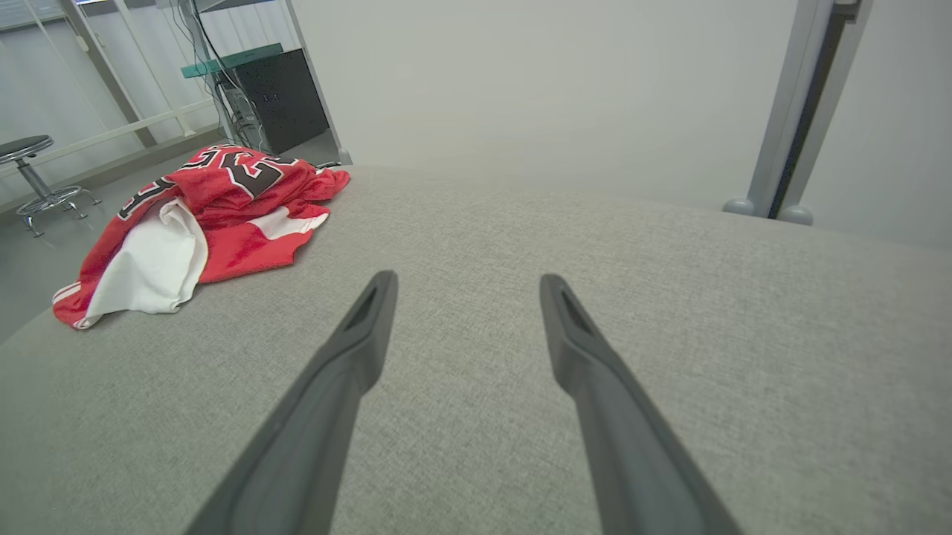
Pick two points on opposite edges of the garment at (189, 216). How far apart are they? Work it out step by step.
Real size ≈ 10.3 cm
Opposite edges: (172, 174), (216, 280)
Size in pixels = sqrt((216 - 172)^2 + (280 - 174)^2) = 115 px
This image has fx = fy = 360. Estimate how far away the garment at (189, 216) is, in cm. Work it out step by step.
Distance = focal length * real size / size in pixels = 360 * 10.3 / 115 = 32.2 cm
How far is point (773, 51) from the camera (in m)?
0.422
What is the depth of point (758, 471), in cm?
13.5
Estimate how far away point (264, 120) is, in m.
1.788
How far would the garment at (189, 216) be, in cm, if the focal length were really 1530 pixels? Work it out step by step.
Distance = focal length * real size / size in pixels = 1530 * 10.3 / 115 = 137.0 cm
